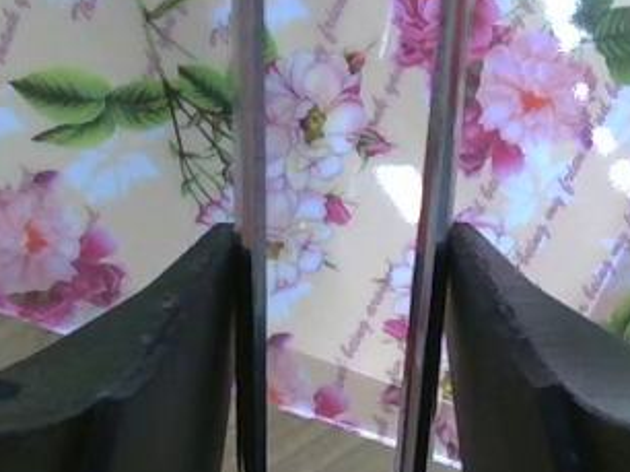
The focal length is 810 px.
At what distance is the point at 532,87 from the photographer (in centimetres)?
21.0

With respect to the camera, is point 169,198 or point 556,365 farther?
point 169,198

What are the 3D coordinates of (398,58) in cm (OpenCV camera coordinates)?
(2.2, -4.6, 20.7)

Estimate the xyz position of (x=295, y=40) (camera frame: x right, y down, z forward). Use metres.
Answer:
(-0.005, -0.051, 0.205)

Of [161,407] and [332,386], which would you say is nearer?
[161,407]

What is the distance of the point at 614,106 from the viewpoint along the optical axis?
8.35 inches

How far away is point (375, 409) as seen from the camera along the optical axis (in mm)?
236

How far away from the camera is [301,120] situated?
21.3cm

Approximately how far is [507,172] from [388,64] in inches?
1.76

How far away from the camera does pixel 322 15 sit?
7.98 inches

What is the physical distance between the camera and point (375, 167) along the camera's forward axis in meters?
0.218

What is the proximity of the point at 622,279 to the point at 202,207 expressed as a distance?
4.74 inches

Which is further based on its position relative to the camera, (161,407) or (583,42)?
(583,42)

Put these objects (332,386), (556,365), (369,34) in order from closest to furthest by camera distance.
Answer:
(556,365) → (369,34) → (332,386)

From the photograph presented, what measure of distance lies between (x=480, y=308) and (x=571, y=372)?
0.083 feet

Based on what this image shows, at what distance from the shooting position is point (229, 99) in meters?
0.211

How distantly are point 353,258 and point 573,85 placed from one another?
0.077 m

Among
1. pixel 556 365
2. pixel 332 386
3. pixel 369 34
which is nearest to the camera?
pixel 556 365

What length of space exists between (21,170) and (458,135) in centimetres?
11.8

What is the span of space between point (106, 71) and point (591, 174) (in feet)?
0.440

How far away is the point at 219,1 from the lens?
0.202 metres

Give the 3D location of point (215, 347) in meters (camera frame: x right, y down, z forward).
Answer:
(-0.014, 0.016, 0.118)

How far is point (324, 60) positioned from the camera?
207 mm
